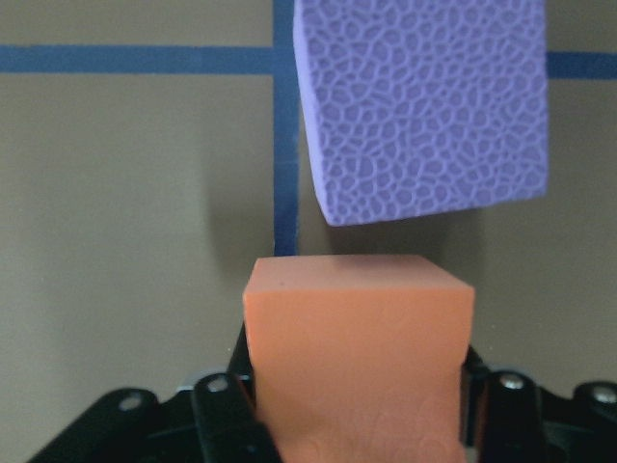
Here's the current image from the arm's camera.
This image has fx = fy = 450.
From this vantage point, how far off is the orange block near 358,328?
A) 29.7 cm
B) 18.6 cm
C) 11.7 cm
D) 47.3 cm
C

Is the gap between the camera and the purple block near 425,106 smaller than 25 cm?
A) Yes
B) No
A

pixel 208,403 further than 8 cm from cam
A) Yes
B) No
A

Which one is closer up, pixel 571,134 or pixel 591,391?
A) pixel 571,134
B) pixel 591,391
B

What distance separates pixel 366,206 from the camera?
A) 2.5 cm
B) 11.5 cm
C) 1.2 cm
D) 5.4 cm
B

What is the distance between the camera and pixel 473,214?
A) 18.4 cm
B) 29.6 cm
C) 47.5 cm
A

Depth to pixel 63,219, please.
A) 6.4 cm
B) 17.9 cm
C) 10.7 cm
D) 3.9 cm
B

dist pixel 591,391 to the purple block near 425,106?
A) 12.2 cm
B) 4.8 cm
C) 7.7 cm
C

